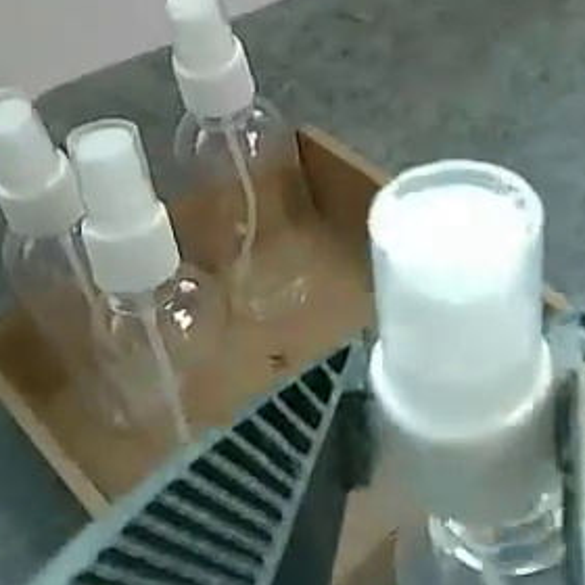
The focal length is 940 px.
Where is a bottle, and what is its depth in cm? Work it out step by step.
Location: (239, 164)
Edges: (174, 160), (292, 132)
Apparent size = √((292 − 174)² + (160 − 132)²) = 121 px
True size ≈ 4.2 cm
Depth = focal length × true size / apparent size = 940 × 4.2 / 121 = 32.6 cm
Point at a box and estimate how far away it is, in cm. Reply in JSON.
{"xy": [299, 339], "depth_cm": 36.0}
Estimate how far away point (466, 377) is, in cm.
11.3
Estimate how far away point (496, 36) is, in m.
0.478
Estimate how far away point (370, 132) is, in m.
0.438
